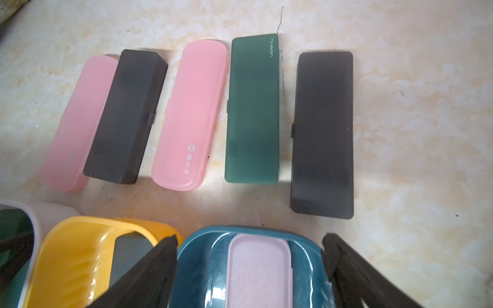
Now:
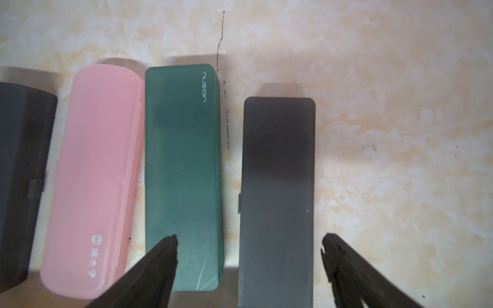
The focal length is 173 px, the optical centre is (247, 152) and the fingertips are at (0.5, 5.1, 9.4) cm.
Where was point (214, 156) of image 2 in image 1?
[276, 92]
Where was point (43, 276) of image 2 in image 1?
[152, 174]
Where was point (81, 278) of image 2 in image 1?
[178, 174]
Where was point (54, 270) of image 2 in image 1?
[160, 169]
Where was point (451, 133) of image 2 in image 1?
[472, 81]
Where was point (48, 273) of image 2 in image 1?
[156, 172]
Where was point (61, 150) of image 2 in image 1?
[171, 94]
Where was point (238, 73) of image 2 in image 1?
[292, 45]
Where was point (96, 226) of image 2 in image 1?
[192, 139]
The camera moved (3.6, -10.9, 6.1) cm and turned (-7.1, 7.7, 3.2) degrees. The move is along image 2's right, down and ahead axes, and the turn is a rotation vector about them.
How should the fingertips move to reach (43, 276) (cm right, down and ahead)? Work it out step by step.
Same point in image 1: (152, 174)
Lens distortion: small
Without the rotation = (152, 174) rotated by (7.1, -7.7, -3.2) degrees = (121, 160)
Disparity in y = 160 - 276 = -116 px
Pixels from centre = 160 - 152 = 8 px
Depth = (focal length * move down - pixels from centre * move ahead) / disparity = (173 * (-10.9) - 8 * 6.1) / (-116) = (-1885.7 - 48.8) / (-116) = -1934.5 / (-116) = 16.7 cm
Right of the camera ≈ -19.7 cm
Down from the camera ≈ 11.2 cm
Offset = (right, down, depth) - fingertips = (-19.7, 11.2, 16.7) - (0.5, 5.1, 9.4) = (-20.2, 6.1, 7.3) cm
Between the fingers? no
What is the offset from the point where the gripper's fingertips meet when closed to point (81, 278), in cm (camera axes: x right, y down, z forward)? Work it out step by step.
Same point in image 1: (178, 174)
Lens distortion: small
Without the rotation = (178, 174) rotated by (7.1, -7.7, -3.2) degrees = (151, 158)
Disparity in y = 158 - 278 = -120 px
Pixels from centre = 158 - 152 = 6 px
Depth = (focal length * move down - pixels from centre * move ahead) / disparity = (173 * (-10.9) - 6 * 6.1) / (-120) = (-1885.7 - 36.6) / (-120) = -1922.3 / (-120) = 16.0 cm
Right of the camera ≈ -15.4 cm
Down from the camera ≈ 10.9 cm
Offset = (right, down, depth) - fingertips = (-15.4, 10.9, 16.0) - (0.5, 5.1, 9.4) = (-15.9, 5.8, 6.6) cm
Between the fingers? no
